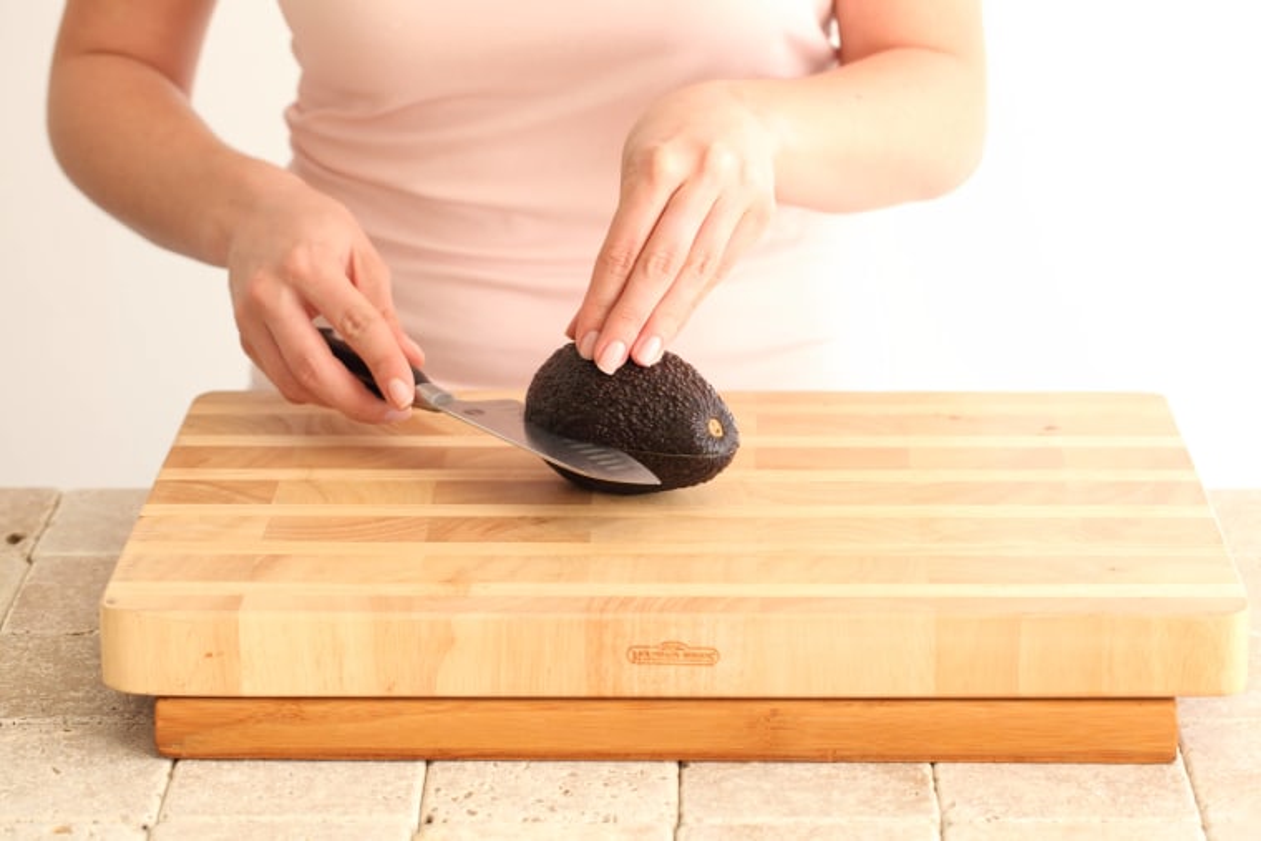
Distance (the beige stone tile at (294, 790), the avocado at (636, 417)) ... 0.23 meters.
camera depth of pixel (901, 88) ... 1.49 meters.
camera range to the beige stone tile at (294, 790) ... 1.22 meters.
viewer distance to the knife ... 1.35 meters.
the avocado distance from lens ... 1.31 meters.
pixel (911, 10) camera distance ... 1.53 meters.
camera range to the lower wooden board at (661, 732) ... 1.24 meters.
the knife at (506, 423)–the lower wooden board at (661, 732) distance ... 0.19 meters.
